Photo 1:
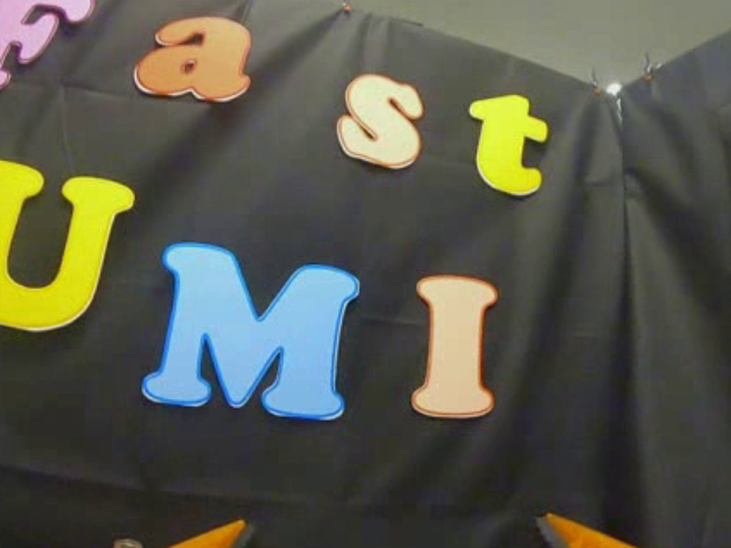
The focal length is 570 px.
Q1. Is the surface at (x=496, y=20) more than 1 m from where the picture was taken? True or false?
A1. true

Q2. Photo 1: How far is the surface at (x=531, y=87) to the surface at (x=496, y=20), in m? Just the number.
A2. 1.532

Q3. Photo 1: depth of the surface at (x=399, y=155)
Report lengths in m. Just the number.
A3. 1.141

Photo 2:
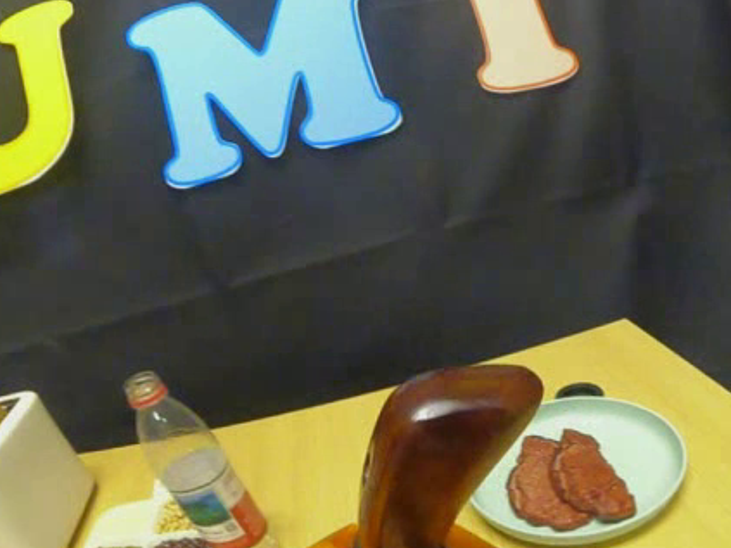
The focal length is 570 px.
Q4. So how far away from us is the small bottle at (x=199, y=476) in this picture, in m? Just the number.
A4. 0.396

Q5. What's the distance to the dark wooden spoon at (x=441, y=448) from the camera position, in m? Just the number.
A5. 0.093

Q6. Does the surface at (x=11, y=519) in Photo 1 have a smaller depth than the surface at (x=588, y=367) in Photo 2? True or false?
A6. false

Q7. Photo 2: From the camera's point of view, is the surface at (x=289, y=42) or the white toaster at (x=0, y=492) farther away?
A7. surface at (x=289, y=42)

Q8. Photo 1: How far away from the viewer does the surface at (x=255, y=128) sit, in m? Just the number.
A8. 1.060

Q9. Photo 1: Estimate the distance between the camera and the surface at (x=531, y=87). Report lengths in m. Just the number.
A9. 1.345

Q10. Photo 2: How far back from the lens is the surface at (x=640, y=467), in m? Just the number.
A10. 0.410

